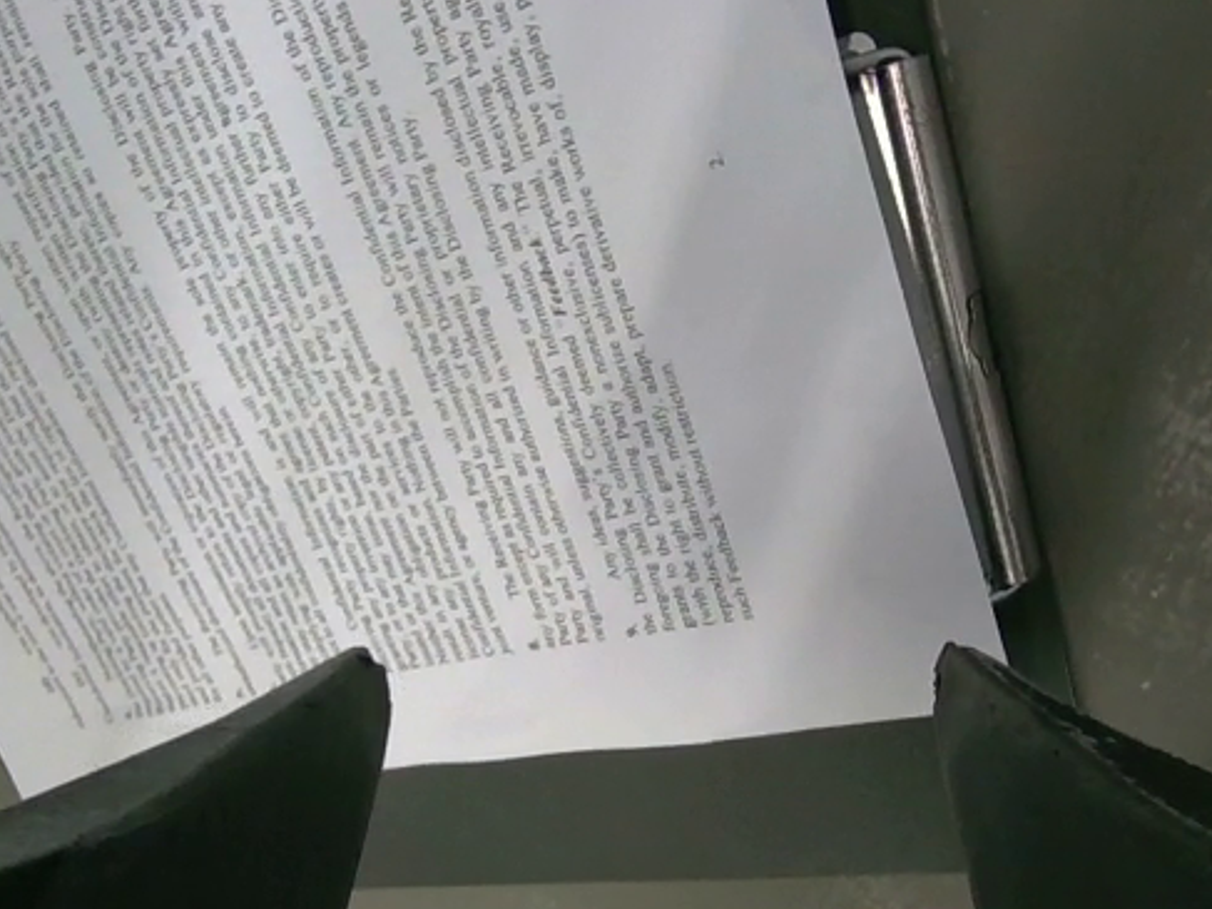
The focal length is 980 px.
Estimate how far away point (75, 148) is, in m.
0.205
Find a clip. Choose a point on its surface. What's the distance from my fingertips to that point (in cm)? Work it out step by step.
Where the fingertips would meet: at (659, 668), depth ≈ 14.9 cm
Clip: at (946, 305), depth ≈ 16.4 cm
Forward = object depth - fingertip depth = 16.4 - 14.9 = 1.5 cm
Right of the fingertips ≈ 4.8 cm
Down from the fingertips ≈ -5.9 cm
Straight-line distance = √(forward² + right² + down²) = √(1.5² + 4.8² + (-5.9)²) = 7.8 cm
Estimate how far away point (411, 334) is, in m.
0.198
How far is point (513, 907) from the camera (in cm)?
25.4
